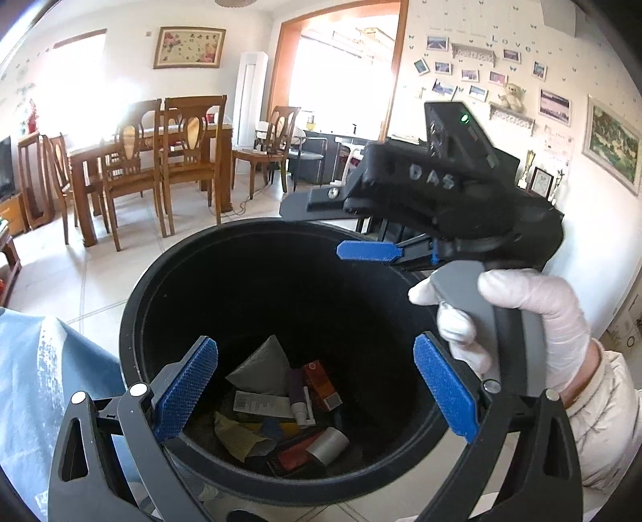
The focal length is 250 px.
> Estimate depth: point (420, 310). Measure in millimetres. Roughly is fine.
263 millimetres
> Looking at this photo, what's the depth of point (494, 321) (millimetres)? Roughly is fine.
119 millimetres
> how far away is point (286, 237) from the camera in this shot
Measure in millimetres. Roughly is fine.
317 millimetres
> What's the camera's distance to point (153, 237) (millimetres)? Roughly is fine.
1600 millimetres
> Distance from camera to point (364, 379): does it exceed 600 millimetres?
nope
